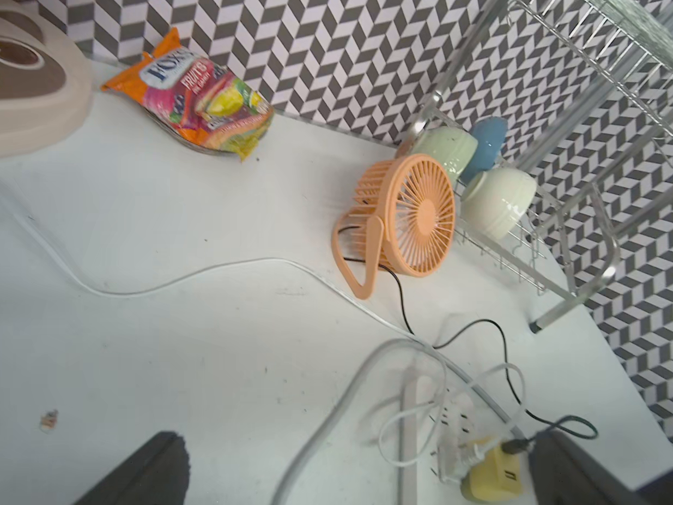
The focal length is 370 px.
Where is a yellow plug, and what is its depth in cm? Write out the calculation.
Pixel: (492, 480)
Endpoints: (464, 477), (520, 471)
Size in the image = sqrt((520 - 464)**2 + (477 - 471)**2) = 56 px
Physical size ~ 4.7 cm
Distance from the camera = focal length * physical size / size in the image = 370 * 4.7 / 56 = 31.1 cm
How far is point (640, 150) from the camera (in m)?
0.69
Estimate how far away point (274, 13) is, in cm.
48.4
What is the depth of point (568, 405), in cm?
49.8
